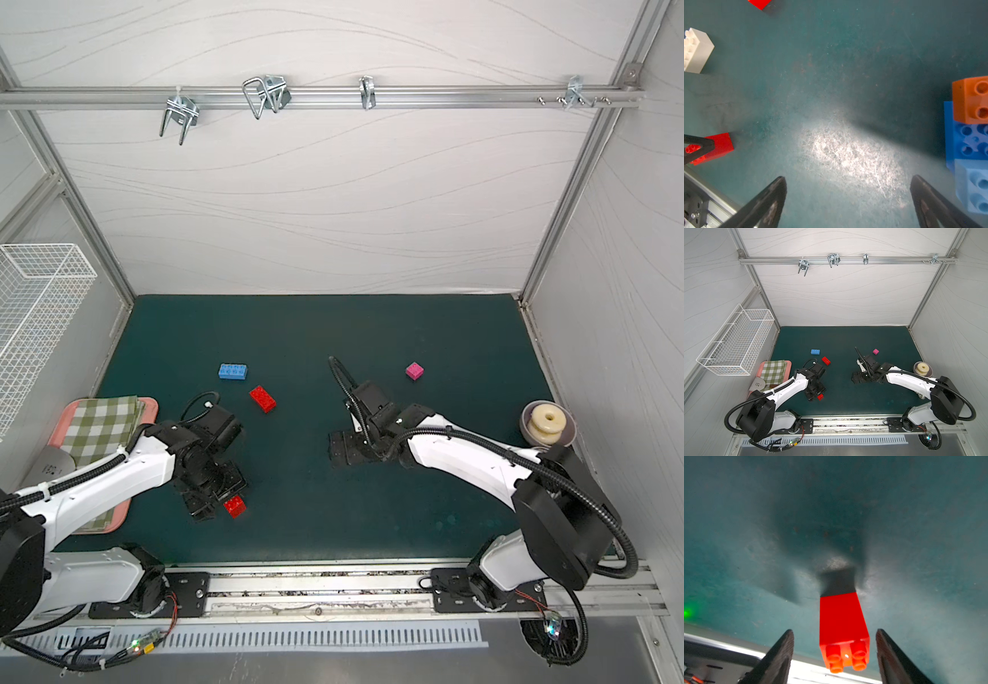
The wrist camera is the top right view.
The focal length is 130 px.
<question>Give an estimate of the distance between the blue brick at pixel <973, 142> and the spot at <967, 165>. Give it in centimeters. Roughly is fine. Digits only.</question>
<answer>2</answer>
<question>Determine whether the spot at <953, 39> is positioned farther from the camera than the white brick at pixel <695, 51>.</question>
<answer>No</answer>
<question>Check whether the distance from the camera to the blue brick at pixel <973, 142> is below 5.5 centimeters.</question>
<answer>No</answer>
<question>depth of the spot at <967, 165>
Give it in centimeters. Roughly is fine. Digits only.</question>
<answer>10</answer>
